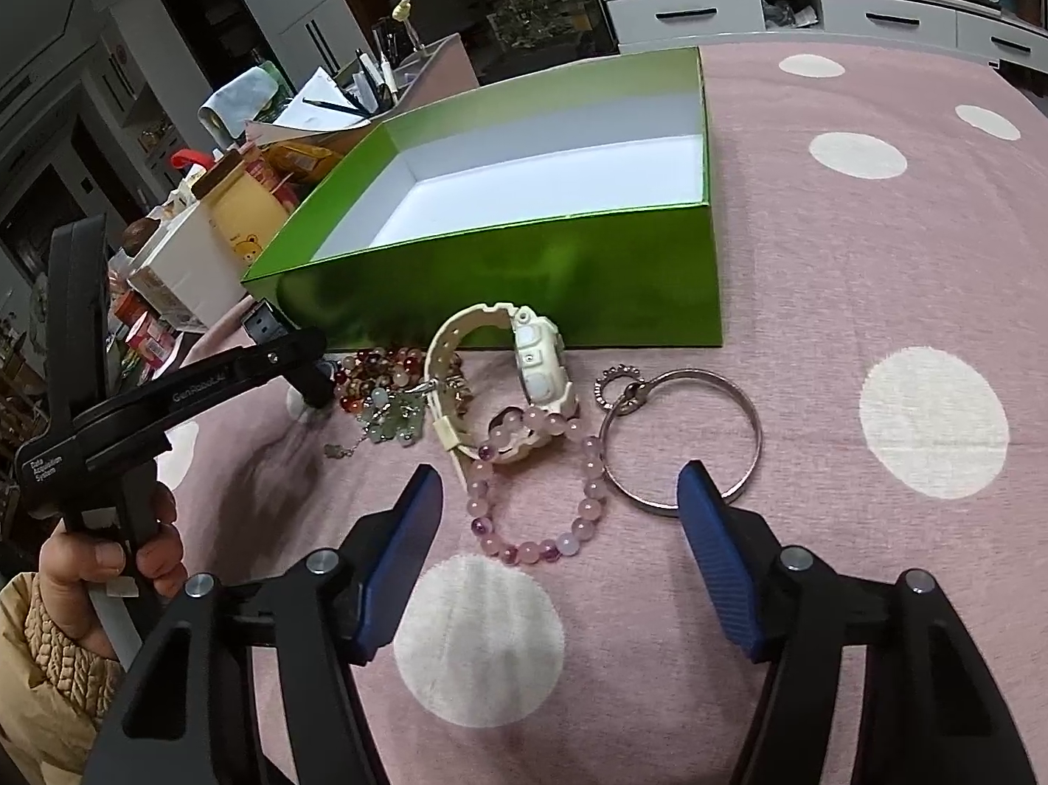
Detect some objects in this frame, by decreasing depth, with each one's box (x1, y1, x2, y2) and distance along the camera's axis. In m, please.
1. white cardboard box: [128, 203, 246, 329]; 0.347 m
2. green box: [244, 49, 722, 349]; 0.292 m
3. silver bangle: [598, 368, 764, 517]; 0.182 m
4. white wristwatch: [424, 302, 578, 463]; 0.164 m

